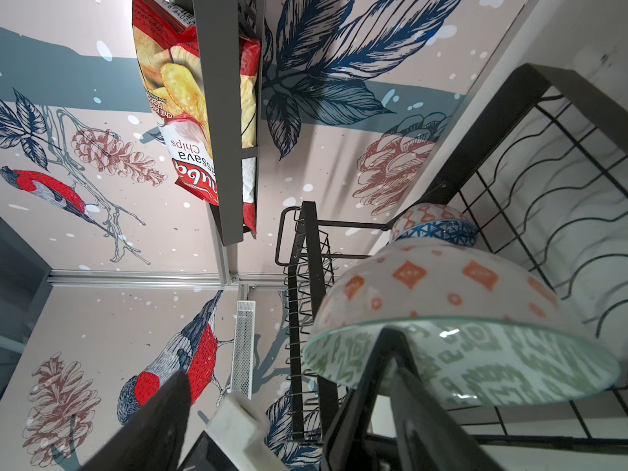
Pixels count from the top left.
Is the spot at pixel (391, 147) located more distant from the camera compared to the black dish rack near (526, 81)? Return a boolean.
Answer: True
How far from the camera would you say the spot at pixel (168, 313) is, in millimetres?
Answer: Approximately 784 mm.
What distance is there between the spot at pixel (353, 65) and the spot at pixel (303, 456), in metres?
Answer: Looks like 0.833 m.
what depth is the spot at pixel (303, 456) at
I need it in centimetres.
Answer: It's roughly 69.2 cm from the lens.
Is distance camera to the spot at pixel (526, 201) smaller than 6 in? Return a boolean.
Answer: False
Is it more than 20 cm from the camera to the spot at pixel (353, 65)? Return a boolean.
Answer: True
